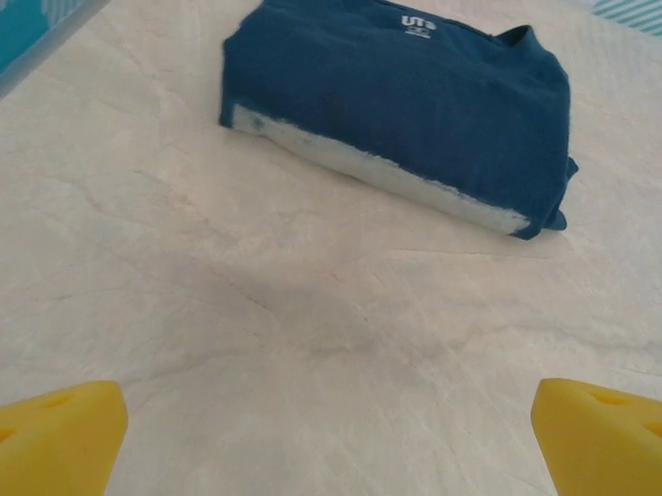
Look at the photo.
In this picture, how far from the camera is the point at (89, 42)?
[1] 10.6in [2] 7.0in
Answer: [1] 10.6in
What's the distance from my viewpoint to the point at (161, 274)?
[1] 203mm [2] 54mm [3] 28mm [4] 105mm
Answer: [1] 203mm
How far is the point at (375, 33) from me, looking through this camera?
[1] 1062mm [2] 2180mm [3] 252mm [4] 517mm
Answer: [3] 252mm
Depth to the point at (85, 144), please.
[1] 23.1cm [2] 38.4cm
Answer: [1] 23.1cm
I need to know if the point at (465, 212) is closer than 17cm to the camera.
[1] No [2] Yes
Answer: [1] No
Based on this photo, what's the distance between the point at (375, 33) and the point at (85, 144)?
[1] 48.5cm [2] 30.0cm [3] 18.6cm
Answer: [3] 18.6cm
